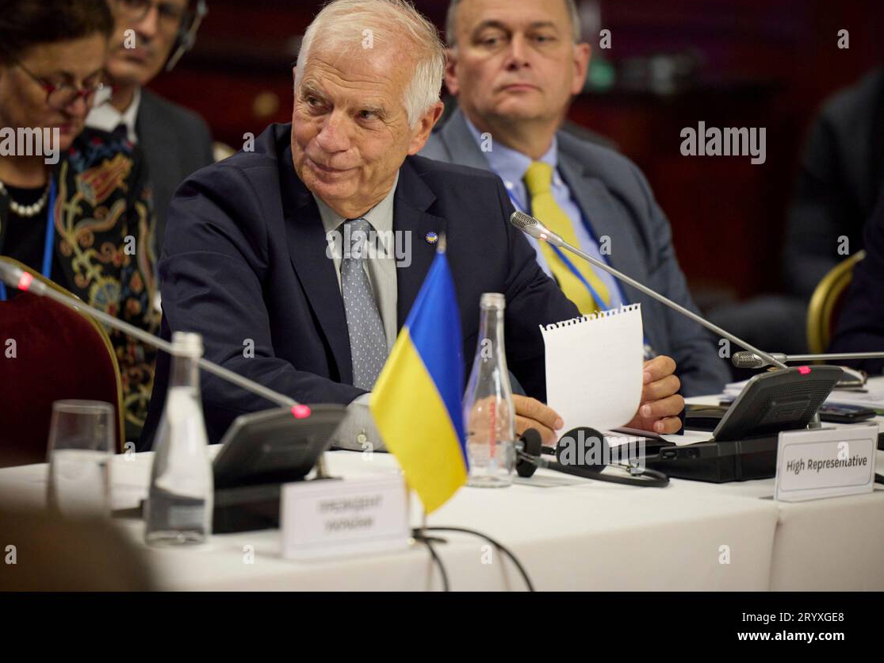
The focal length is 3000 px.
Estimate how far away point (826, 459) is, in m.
3.88
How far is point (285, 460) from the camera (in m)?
3.62
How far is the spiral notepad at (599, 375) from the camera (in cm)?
404.7
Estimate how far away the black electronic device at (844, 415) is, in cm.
444.9
